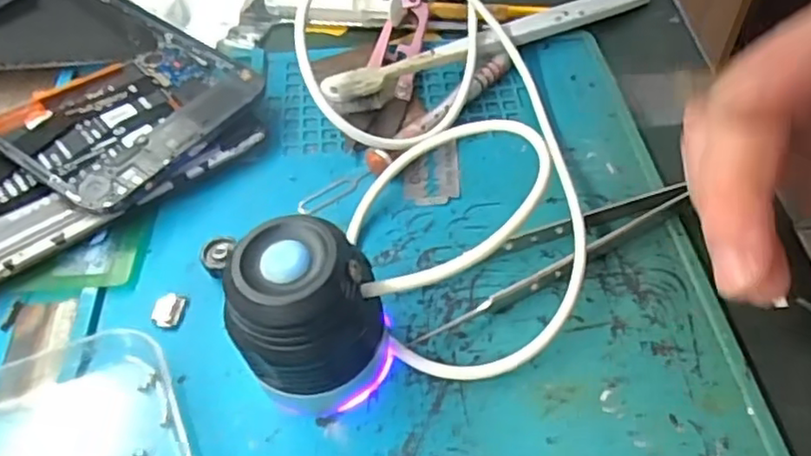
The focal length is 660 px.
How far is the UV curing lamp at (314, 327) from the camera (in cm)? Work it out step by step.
Edge pixels: (304, 214), (304, 413)
Physical span ≈ 5.7 cm
Apparent span = 413 − 214 = 199 px
Depth = focal length × physical span ÷ apparent span = 660 × 5.7 ÷ 199 = 18.9 cm
